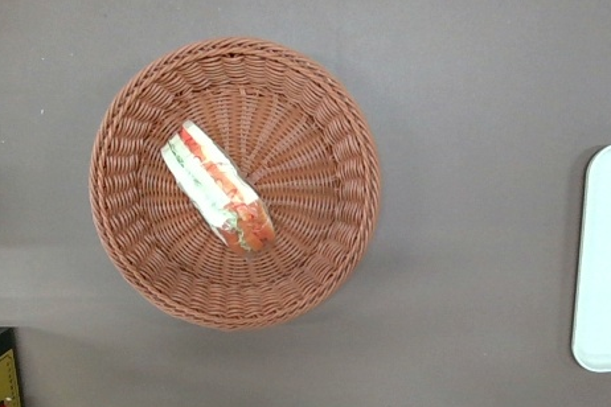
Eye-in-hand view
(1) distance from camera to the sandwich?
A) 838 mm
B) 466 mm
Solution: B
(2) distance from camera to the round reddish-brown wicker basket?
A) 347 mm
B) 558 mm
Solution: B
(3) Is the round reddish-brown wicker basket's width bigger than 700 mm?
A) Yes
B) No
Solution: B
